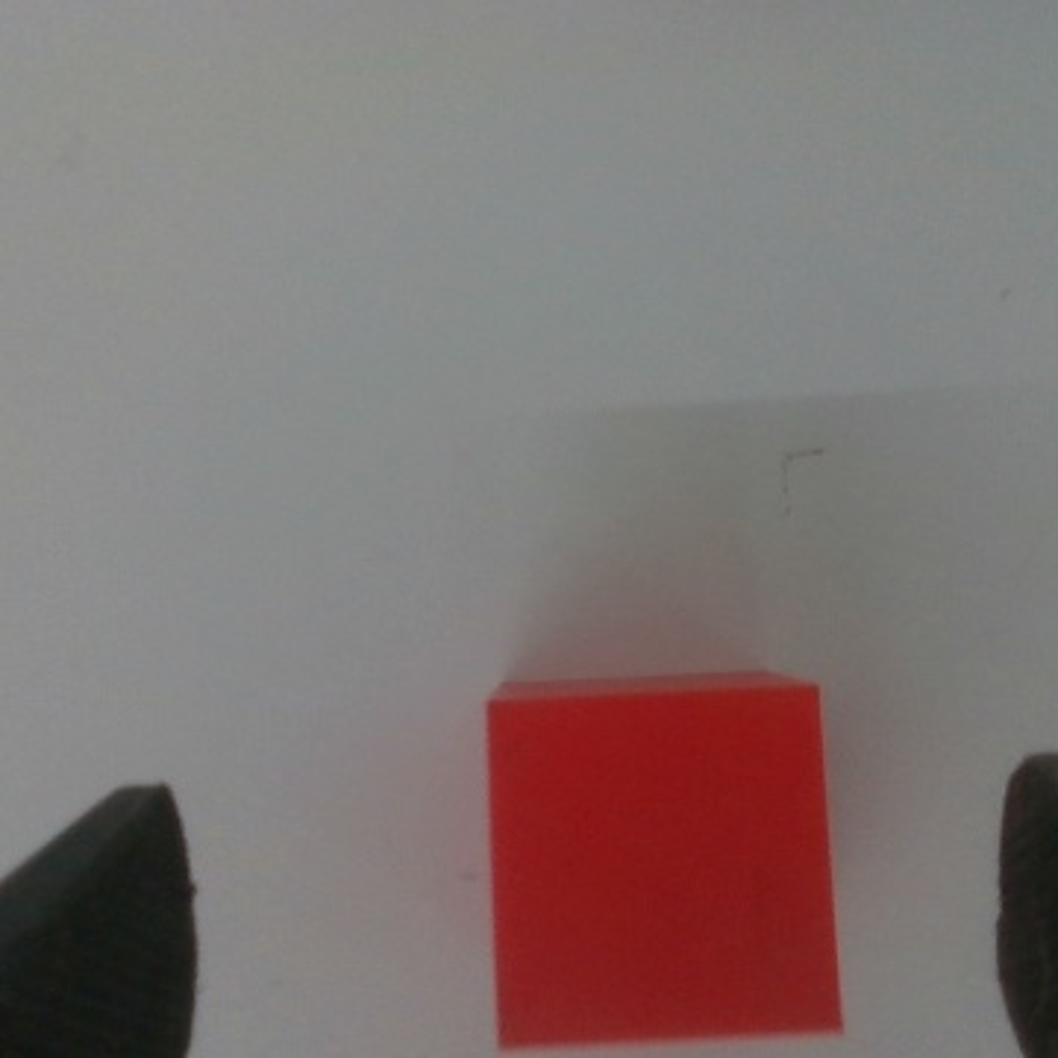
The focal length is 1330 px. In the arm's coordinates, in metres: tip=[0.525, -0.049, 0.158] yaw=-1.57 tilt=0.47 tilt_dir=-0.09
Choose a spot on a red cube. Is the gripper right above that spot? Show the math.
Red cube: pixel (659, 862)
Where the gripper would land: (574, 798)
Error right in the image ≈ 0.012 m
Error up in the image ≈ -0.009 m
Image right, in the arm's axes = (cos(yaw), sin(yaw)) = (cos(-1.57), sin(-1.57)) = (0.001, -1.000)
Image up, in the arm's axes = (-sin(yaw), cos(yaw)) = (1.000, 0.001)
Move = error right * image right + error up * image up = 0.012 * (0.001, -1.000) + (-0.009) * (1.000, 0.001) = (-0.009, -0.012) m
Target = tip + move = (0.525, -0.049) + (-0.009, -0.012) = (0.516, -0.061) m
Distance to move = sqrt((-0.009)^2 + (-0.012)^2) = 0.015 m
Lined up (within 0.02 m)? 0.015 < 0.02, so yes
